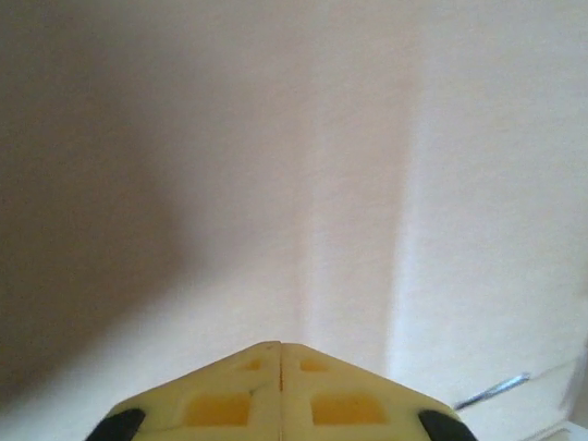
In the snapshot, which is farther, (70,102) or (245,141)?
(245,141)

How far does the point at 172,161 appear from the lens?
9.9 cm

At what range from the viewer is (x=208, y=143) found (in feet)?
0.34

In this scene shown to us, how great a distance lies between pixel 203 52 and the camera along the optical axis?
3.81 inches

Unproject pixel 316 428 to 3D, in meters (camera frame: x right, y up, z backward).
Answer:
(0.003, -0.029, -0.061)

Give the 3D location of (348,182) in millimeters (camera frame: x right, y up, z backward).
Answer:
(19, 13, -151)

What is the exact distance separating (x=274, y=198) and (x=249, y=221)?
11 millimetres

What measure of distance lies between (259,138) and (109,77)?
4.4 centimetres

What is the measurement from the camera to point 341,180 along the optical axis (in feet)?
0.48

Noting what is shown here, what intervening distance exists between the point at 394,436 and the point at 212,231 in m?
0.07

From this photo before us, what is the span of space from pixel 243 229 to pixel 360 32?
0.07m

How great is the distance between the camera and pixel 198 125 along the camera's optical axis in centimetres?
10.1

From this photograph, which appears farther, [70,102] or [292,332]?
[292,332]

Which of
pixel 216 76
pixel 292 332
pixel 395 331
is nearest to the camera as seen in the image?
pixel 216 76

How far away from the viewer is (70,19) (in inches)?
2.95

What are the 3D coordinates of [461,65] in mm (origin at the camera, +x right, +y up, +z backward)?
(65, 61, -169)

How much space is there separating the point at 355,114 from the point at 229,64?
55mm

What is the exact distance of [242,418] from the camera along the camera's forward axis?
0.07m

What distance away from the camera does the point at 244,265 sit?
4.92 inches

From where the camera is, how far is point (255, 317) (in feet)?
0.44

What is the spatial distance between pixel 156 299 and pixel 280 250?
42mm

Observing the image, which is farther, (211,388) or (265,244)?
(265,244)

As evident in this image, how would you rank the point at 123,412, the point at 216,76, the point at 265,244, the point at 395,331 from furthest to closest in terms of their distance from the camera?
1. the point at 395,331
2. the point at 265,244
3. the point at 216,76
4. the point at 123,412
